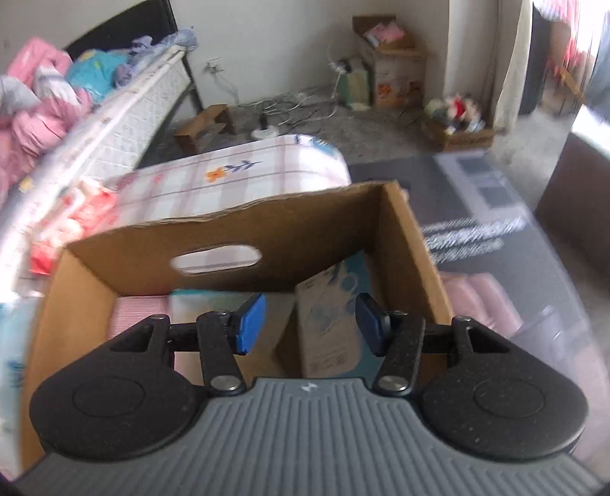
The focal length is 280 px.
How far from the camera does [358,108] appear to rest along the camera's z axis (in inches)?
55.92

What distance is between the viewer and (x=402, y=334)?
0.078m

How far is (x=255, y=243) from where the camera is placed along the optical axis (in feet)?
0.687

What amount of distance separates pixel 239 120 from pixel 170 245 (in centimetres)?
150.5

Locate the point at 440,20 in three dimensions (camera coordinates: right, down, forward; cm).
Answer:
(58.6, -95.5, 91.8)

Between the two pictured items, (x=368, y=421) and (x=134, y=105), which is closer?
(x=368, y=421)

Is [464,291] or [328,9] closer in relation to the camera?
[464,291]

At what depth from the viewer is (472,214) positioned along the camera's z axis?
1.186 ft

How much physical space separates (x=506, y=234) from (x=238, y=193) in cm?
37.7

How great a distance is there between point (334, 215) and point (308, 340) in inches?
3.87

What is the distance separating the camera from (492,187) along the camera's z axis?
391 mm

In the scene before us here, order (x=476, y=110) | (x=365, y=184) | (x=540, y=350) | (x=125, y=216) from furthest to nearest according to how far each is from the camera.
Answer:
(x=476, y=110), (x=125, y=216), (x=540, y=350), (x=365, y=184)

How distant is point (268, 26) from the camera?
133.2 cm

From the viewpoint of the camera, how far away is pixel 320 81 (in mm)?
1631

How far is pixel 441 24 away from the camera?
93.0 centimetres

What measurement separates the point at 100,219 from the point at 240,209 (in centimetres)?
36.7

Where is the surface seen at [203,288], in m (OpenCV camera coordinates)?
(-0.096, 0.050, 0.241)

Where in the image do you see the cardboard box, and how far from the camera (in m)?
(404, 244), 0.149 m
